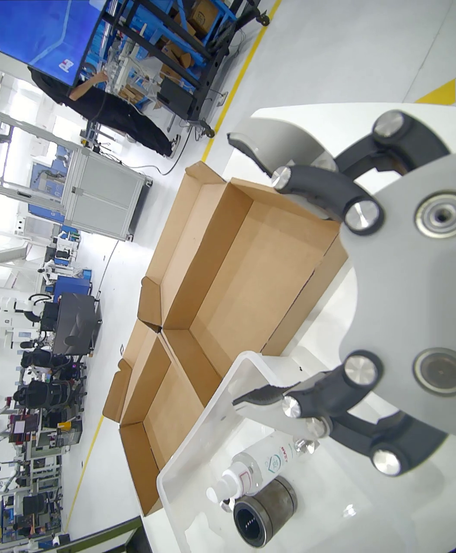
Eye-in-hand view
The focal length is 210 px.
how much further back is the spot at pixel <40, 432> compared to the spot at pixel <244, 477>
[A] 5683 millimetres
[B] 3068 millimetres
B
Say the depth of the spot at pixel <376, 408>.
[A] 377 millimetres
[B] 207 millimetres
B
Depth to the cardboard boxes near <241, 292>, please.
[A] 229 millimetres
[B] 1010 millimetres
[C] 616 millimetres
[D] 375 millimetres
D
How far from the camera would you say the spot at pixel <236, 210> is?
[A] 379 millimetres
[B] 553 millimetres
A
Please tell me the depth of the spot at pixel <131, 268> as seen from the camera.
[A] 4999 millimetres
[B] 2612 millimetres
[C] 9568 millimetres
B
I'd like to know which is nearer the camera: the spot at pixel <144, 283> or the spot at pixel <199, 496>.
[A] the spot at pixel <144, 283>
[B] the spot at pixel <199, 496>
B
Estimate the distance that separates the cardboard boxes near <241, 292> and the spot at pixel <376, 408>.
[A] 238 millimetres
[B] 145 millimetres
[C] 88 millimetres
A
